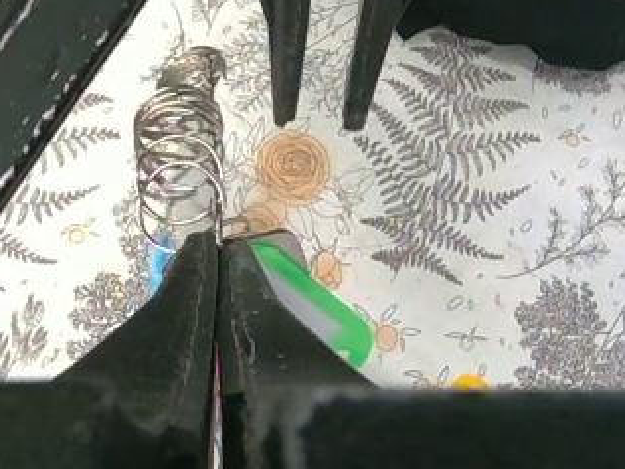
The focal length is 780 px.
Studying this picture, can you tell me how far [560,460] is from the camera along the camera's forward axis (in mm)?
35

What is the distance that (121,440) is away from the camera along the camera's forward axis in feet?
0.14

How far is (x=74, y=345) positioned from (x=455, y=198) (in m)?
0.21

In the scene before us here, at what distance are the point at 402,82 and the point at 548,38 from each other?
81 millimetres

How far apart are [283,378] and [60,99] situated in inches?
13.32

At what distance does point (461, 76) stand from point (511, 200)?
0.07 meters

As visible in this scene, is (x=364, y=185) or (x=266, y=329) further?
(x=364, y=185)

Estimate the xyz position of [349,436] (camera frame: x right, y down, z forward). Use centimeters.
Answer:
(0.1, 0.9, 3.4)

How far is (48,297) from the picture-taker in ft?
1.20

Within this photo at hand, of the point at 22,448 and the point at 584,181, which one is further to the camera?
the point at 584,181

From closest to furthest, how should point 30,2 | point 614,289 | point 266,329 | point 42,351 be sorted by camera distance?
point 266,329, point 42,351, point 30,2, point 614,289

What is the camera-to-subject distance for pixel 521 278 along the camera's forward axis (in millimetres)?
423

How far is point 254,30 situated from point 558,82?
0.579 ft

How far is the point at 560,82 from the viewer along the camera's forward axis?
1.484ft

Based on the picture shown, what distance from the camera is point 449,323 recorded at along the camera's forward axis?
40.9 centimetres

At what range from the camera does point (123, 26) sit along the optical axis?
1.323 feet

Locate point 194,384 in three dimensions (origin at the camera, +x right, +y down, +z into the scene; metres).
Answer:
(-0.012, 0.016, 0.082)

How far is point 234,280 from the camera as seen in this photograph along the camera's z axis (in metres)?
0.12

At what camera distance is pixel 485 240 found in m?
0.42

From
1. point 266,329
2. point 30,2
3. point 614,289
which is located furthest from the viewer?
point 614,289

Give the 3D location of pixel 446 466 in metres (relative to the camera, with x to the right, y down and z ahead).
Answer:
(0.005, 0.010, 0.034)

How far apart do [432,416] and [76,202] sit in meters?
0.36
